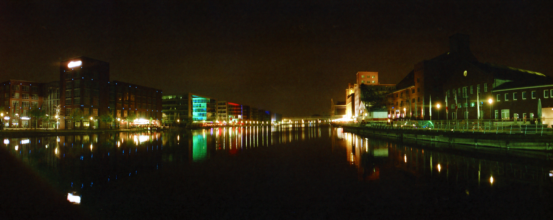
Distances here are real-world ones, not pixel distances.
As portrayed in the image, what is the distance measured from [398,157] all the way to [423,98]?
4179cm

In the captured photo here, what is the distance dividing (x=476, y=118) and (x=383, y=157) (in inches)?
1512

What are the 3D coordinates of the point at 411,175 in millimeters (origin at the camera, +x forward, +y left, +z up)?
(11953, -5583, -2734)

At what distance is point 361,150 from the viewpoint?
891 inches

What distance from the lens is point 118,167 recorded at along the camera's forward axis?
46.3 ft

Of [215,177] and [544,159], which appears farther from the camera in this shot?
[544,159]

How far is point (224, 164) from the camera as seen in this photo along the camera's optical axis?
15195mm

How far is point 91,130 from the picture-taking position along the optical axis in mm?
65375

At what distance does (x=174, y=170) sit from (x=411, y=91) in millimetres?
69015

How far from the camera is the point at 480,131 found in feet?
84.0

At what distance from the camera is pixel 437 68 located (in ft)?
208

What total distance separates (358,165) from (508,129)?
22164 millimetres

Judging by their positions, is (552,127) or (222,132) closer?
(552,127)

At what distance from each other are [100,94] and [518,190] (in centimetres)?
8967

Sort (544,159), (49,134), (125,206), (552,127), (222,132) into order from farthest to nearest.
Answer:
(222,132) > (49,134) > (552,127) > (544,159) > (125,206)

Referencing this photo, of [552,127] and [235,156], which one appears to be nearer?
[235,156]

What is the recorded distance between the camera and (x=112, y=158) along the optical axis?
57.4ft

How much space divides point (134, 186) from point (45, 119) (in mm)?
87926

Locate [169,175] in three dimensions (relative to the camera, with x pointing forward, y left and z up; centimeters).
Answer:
(1216, 449, -274)

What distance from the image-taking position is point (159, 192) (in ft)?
30.5

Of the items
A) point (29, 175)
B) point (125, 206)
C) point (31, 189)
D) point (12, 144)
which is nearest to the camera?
point (125, 206)

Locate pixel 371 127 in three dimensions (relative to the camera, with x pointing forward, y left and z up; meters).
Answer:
(55.62, -18.27, -3.28)

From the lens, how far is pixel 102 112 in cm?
7944
